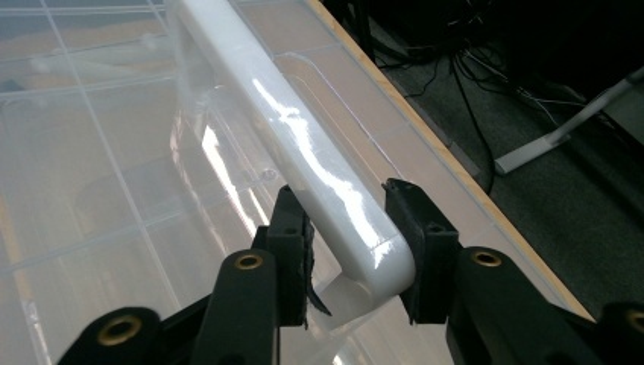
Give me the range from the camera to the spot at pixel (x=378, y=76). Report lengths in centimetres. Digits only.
45.3

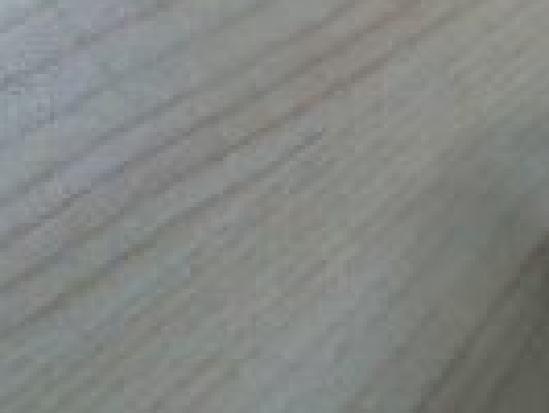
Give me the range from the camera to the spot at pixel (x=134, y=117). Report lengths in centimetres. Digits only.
10.2

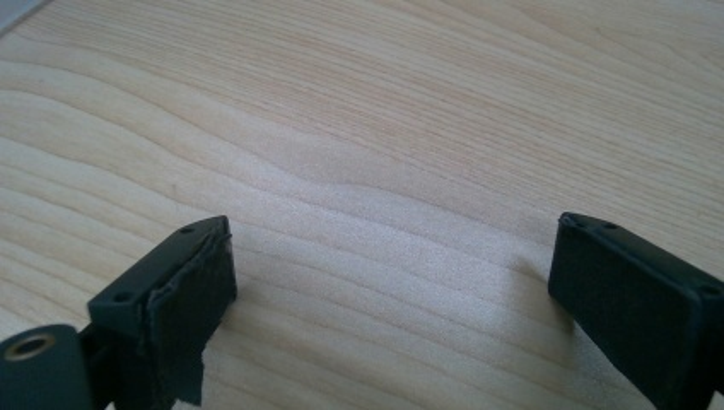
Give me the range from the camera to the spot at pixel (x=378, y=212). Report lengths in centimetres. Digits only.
11.3

